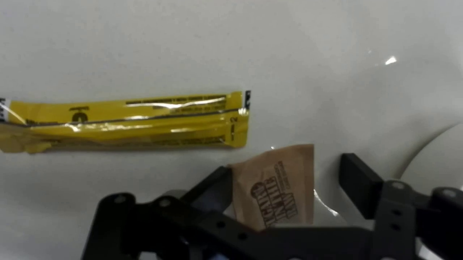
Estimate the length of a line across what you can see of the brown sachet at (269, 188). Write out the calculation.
Actual size ≈ 5.0 cm
Edges: (232, 193), (313, 183)
Size in the image = √((313 - 232)² + (193 - 183)²) = 82 px
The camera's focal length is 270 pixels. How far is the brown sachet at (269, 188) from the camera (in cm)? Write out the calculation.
Distance from the camera = focal length × actual size / size in the image = 270 × 5.0 / 82 = 16.5 cm
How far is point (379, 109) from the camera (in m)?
0.154
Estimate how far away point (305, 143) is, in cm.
15.0
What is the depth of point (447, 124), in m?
0.171
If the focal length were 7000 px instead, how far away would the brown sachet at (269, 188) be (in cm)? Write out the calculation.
Distance from the camera = focal length × actual size / size in the image = 7000 × 5.0 / 82 = 426.8 cm
